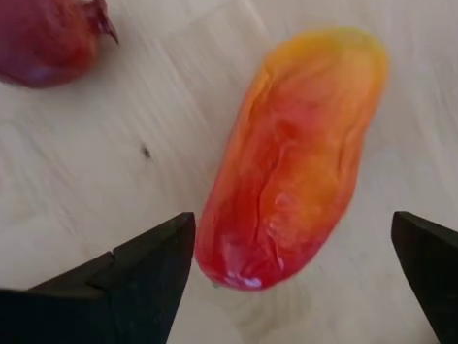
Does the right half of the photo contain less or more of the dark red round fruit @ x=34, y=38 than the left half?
Less
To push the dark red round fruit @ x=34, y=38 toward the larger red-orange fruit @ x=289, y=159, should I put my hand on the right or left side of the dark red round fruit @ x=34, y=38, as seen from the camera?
Left
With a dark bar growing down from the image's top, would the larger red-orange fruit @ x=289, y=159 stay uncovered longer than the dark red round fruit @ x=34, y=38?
Yes
